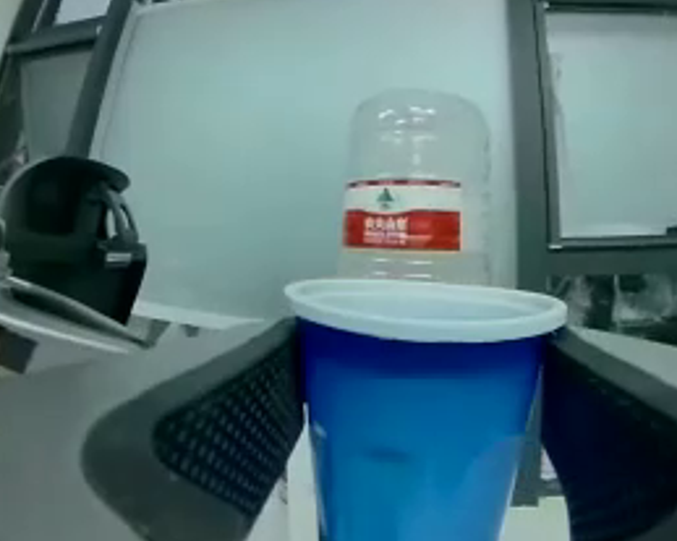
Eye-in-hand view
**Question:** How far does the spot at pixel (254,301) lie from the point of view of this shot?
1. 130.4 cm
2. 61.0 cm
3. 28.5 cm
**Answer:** 1

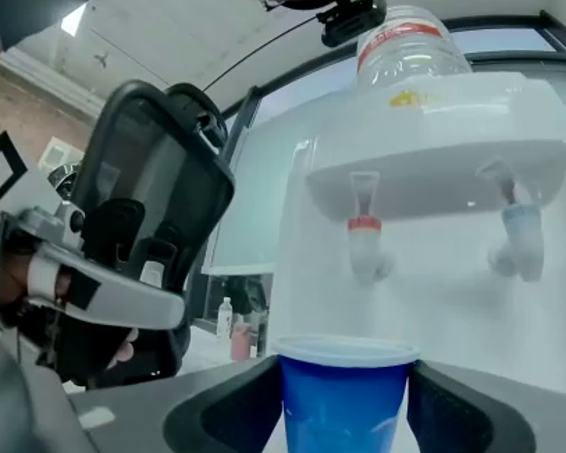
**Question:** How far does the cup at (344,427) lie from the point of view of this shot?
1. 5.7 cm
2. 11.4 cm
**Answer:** 1

